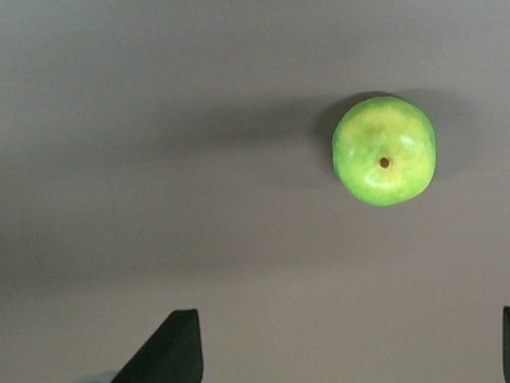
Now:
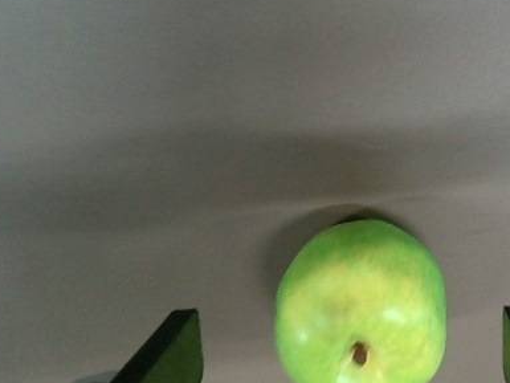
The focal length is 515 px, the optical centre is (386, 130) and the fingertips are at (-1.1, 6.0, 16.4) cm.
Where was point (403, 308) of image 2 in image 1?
[411, 132]
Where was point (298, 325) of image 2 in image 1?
[350, 141]
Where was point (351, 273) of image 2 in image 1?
[382, 111]
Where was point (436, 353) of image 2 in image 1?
[430, 162]
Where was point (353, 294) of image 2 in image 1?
[383, 122]
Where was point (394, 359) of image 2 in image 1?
[405, 163]
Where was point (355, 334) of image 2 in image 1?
[383, 145]
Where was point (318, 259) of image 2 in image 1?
[361, 108]
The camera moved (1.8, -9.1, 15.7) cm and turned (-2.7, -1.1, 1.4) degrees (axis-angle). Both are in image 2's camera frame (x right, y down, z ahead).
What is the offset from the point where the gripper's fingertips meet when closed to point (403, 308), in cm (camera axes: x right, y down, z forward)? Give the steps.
In image 1: (411, 132)
Lens distortion: small
With the camera's turn undone = (411, 132) rotated by (2.7, 1.1, -1.4) degrees = (421, 107)
Disparity in y = 107 - 308 = -201 px
Pixels from centre = 107 - 130 = -23 px
Depth = (focal length * move down - pixels from centre * move ahead) / disparity = (515 * (-9.1) - (-23) * 15.7) / (-201) = (-4686.5 - (-361.1)) / (-201) = -4325.4 / (-201) = 21.5 cm
Right of the camera = (x - centre x) * depth / focal length = (403 - 386) * 21.5 / 515 = 0.7 cm
Down from the camera = (y - centre y) * depth / focal length = (308 - 130) * 21.5 / 515 = 7.4 cm
From the fingertips = (right, down, depth) - fingertips = (0.7, 7.4, 21.5) - (-1.1, 6.0, 16.4) = (1.8, 1.4, 5.1) cm
Between the fingers? no
